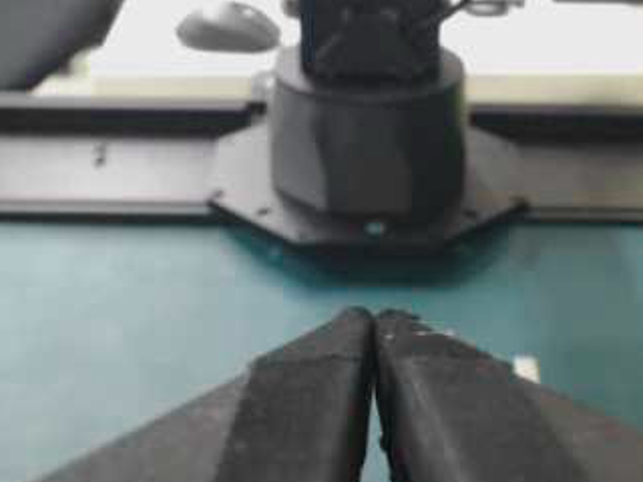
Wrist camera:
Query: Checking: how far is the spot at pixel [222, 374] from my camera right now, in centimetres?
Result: 65.7
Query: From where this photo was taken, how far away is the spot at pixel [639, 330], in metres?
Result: 0.699
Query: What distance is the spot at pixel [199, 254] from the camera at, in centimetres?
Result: 76.8
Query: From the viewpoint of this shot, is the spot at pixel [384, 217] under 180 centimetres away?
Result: yes
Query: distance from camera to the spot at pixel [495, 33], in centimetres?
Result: 113.3
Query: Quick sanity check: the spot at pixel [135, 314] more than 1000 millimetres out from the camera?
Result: no
